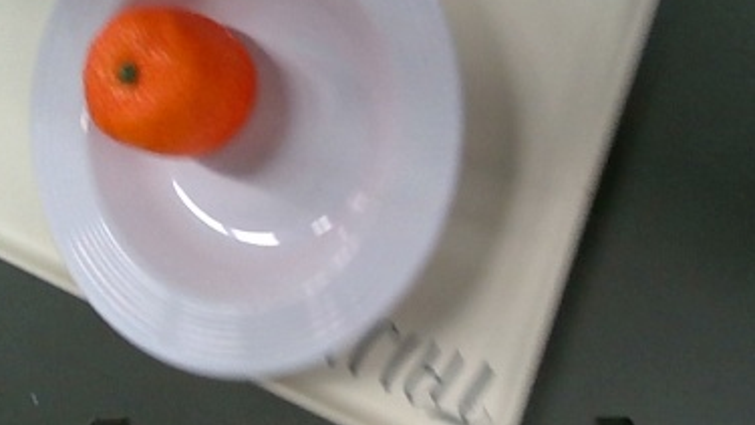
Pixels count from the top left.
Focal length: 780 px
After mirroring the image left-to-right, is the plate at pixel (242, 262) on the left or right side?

right

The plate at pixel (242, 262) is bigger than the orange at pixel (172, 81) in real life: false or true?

true

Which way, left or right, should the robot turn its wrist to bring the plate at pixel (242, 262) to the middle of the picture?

left

